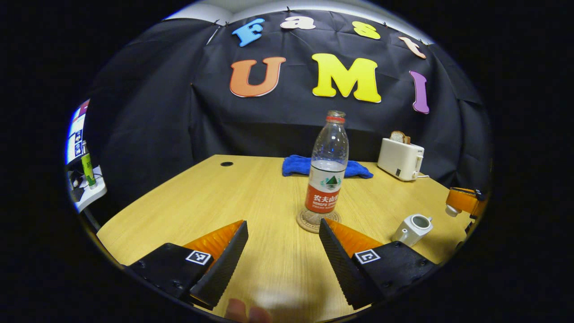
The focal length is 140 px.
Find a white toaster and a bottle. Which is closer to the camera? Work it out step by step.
White toaster: at (399, 162), depth ≈ 38.1 cm
Bottle: at (329, 156), depth ≈ 18.0 cm
Comparison: 18.0 < 38.1
Answer: bottle
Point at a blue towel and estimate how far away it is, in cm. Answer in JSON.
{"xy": [296, 163], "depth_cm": 49.9}
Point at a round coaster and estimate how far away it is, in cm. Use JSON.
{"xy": [306, 224], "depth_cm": 21.5}
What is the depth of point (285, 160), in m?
0.534
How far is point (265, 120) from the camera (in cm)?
55.0
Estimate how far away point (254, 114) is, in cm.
54.8
